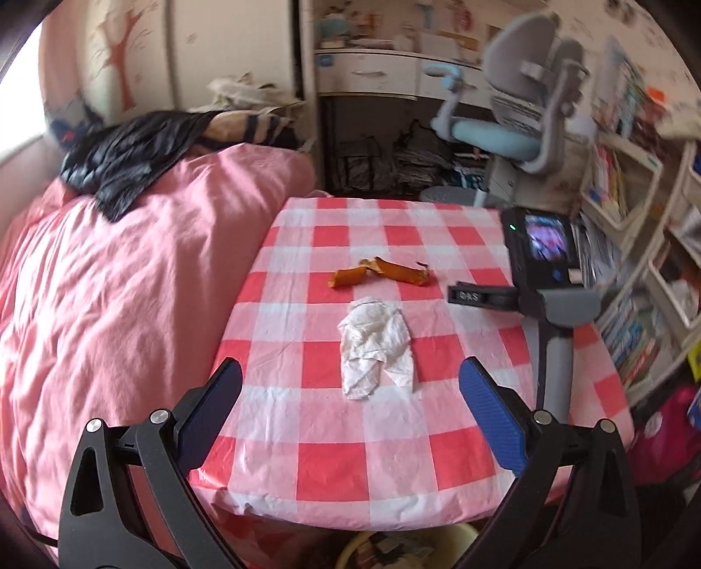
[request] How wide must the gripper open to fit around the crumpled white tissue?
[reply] 2.9 in.
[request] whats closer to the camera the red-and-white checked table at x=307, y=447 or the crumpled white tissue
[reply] The red-and-white checked table.
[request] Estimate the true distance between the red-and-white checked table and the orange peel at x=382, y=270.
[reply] 8.8 in.
